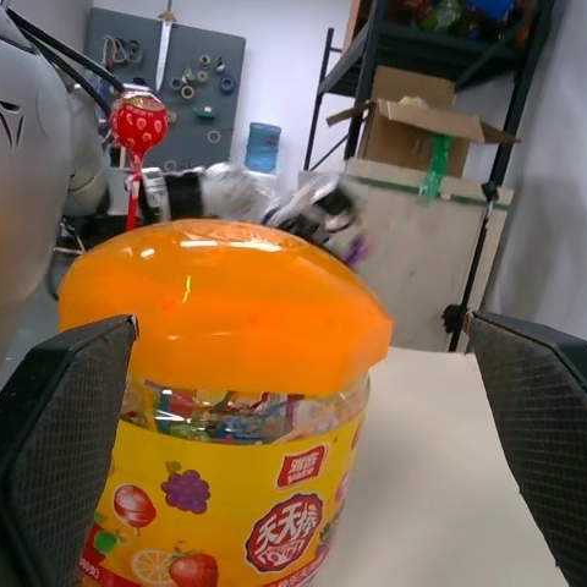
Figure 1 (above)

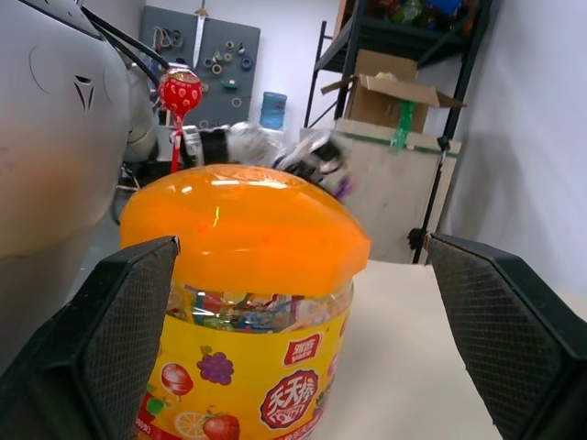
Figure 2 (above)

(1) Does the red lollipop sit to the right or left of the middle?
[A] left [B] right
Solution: [A]
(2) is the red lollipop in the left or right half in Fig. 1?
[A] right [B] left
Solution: [B]
